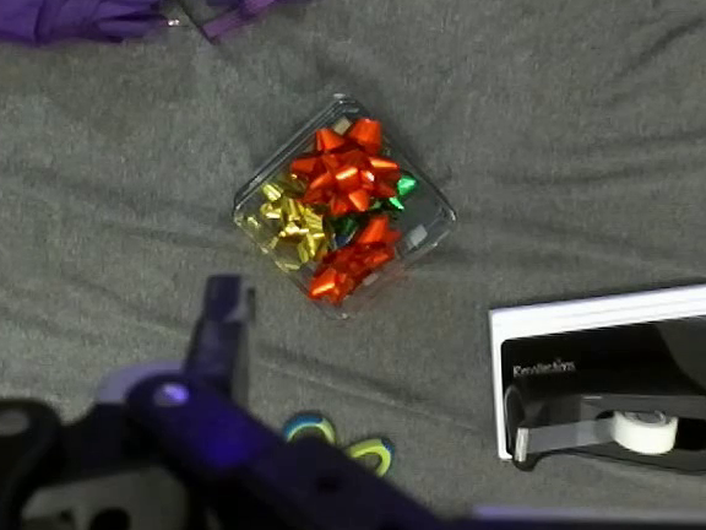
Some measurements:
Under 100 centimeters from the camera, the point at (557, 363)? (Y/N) Y
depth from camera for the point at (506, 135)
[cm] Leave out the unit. 62.2
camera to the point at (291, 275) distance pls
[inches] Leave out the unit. 25.6
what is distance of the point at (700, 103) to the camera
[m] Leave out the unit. 0.624
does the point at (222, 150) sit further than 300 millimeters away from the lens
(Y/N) Y
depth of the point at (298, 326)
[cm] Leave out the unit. 66.6
